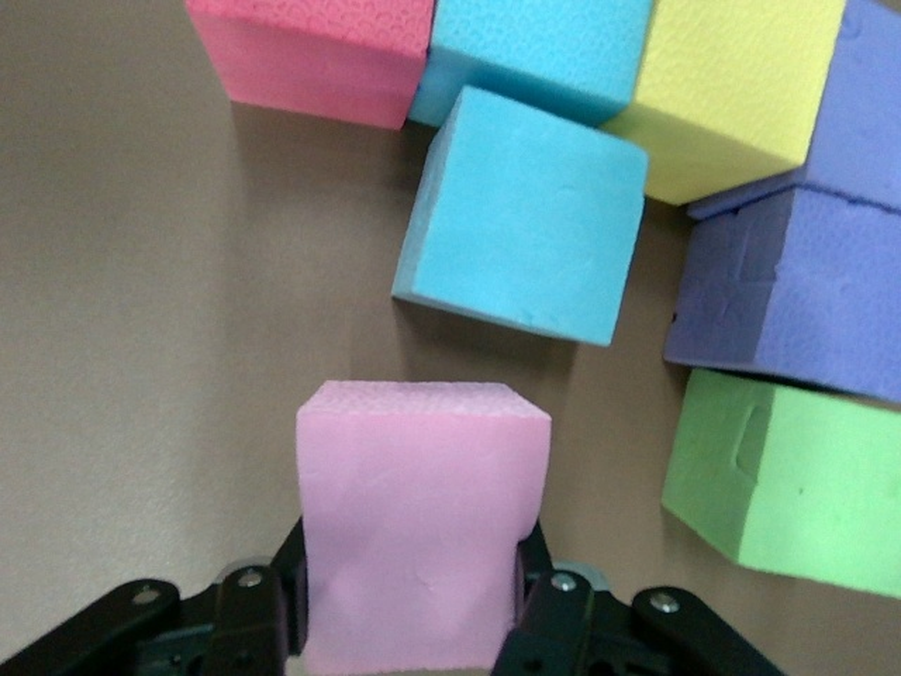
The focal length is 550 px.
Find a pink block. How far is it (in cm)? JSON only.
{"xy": [424, 472], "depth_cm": 12.6}
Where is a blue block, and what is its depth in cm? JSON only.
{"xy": [524, 231], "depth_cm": 15.1}
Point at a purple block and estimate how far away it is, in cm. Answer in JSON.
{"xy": [790, 295], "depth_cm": 17.0}
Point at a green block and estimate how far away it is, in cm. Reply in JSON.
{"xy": [783, 475], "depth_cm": 17.4}
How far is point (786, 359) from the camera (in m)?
0.170
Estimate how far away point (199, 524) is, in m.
0.196
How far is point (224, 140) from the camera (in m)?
0.188
